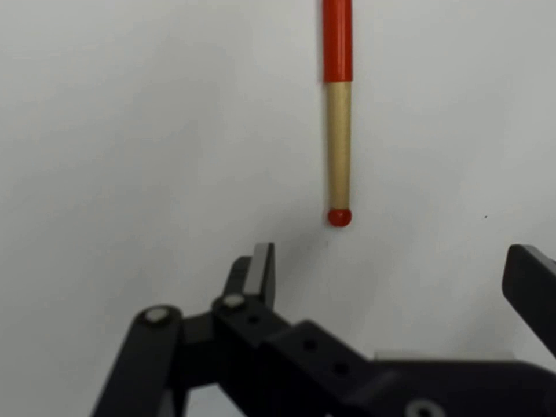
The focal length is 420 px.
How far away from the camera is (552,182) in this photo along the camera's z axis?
11.24 inches

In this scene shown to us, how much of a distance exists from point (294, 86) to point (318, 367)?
7.33 inches

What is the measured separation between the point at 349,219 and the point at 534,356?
20.7 centimetres

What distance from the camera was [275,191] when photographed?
0.833 feet

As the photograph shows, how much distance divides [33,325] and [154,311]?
175 mm

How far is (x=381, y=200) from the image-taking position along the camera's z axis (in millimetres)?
267

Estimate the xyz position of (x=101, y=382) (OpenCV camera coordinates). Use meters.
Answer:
(-0.104, 0.103, 0.261)

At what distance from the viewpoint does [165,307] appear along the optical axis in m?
0.114

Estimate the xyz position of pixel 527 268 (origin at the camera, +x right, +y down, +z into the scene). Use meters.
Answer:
(0.086, 0.021, 0.142)

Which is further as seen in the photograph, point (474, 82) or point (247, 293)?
point (474, 82)

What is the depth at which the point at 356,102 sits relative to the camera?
0.249 m

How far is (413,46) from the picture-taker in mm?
247

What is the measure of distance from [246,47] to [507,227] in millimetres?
212

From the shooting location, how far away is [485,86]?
0.260 m

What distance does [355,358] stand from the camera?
8.8 cm

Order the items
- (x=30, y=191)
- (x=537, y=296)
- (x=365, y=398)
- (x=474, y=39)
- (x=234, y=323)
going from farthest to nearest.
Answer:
1. (x=474, y=39)
2. (x=30, y=191)
3. (x=537, y=296)
4. (x=234, y=323)
5. (x=365, y=398)

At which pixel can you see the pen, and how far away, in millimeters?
[340, 144], 240 millimeters

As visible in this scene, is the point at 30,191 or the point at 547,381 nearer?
the point at 547,381
